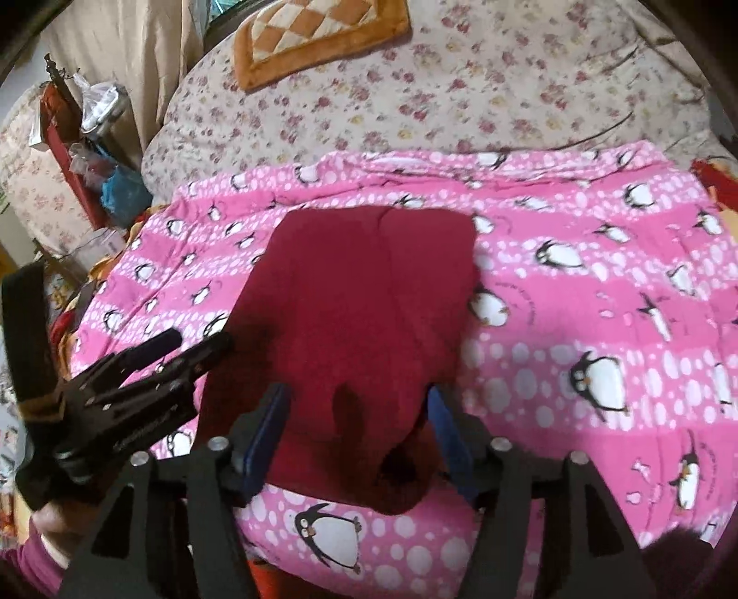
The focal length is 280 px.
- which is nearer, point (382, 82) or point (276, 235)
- point (276, 235)
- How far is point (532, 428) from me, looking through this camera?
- 5.8 inches
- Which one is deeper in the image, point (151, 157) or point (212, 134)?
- point (151, 157)
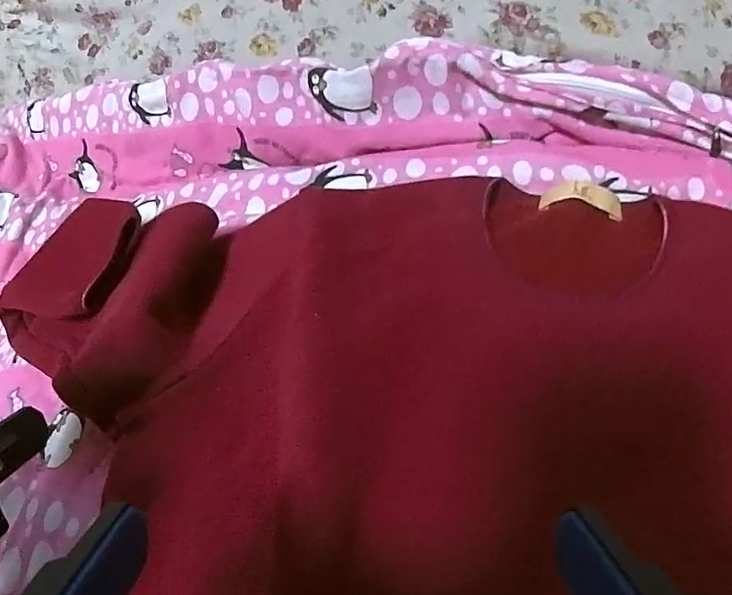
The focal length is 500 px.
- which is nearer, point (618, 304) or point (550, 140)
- point (618, 304)
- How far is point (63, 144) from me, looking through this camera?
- 17.5 inches
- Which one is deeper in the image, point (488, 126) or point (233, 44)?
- point (233, 44)
